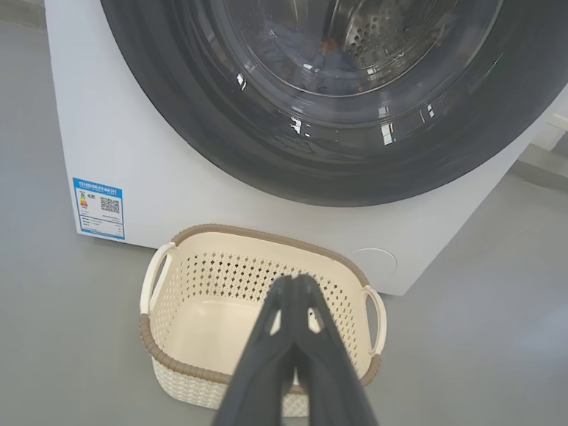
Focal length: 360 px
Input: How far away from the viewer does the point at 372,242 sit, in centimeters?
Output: about 56.8 cm
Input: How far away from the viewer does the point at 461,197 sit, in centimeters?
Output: about 50.1 cm
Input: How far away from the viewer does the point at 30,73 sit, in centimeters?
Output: about 92.0 cm
